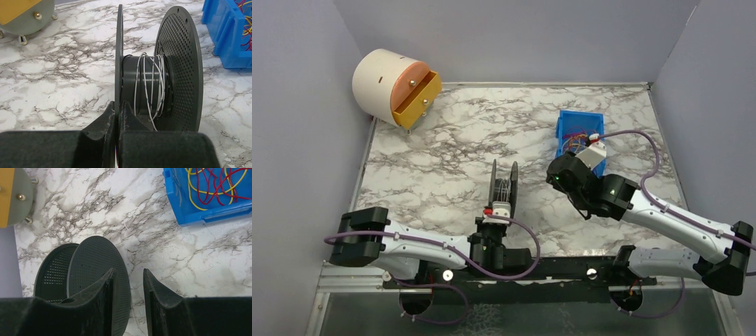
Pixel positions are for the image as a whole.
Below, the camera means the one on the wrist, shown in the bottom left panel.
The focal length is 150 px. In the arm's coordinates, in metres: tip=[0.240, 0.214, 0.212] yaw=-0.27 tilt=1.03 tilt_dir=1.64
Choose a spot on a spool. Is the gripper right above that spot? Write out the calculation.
Spool: at (91, 263)
Where the gripper would land: (178, 267)
Error right in the image ~ -0.106 m
Error up in the image ~ 0.009 m
Image right, in the arm's axes = (cos(yaw), sin(yaw)) = (cos(-0.27), sin(-0.27)) = (0.964, -0.267)
Image up, in the arm's axes = (-sin(yaw), cos(yaw)) = (0.267, 0.964)
Move = error right * image right + error up * image up = -0.106 * (0.964, -0.267) + 0.009 * (0.267, 0.964) = (-0.100, 0.037) m
New position = tip + move = (0.240, 0.214) + (-0.100, 0.037) = (0.140, 0.251) m
Distance to move = sqrt((-0.100)**2 + 0.037**2) = 0.107 m
Lined up (within 0.02 m)? 0.107 >= 0.02, so no
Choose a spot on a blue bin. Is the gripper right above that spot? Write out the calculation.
Blue bin: at (224, 211)
Where the gripper would land: (178, 267)
Error right in the image ~ 0.087 m
Error up in the image ~ 0.090 m
Image right, in the arm's axes = (cos(yaw), sin(yaw)) = (cos(-0.27), sin(-0.27)) = (0.964, -0.267)
Image up, in the arm's axes = (-sin(yaw), cos(yaw)) = (0.267, 0.964)
Move = error right * image right + error up * image up = 0.087 * (0.964, -0.267) + 0.090 * (0.267, 0.964) = (0.108, 0.064) m
New position = tip + move = (0.240, 0.214) + (0.108, 0.064) = (0.348, 0.278) m
Distance to move = sqrt(0.108**2 + 0.064**2) = 0.126 m
Lined up (within 0.02 m)? 0.126 >= 0.02, so no
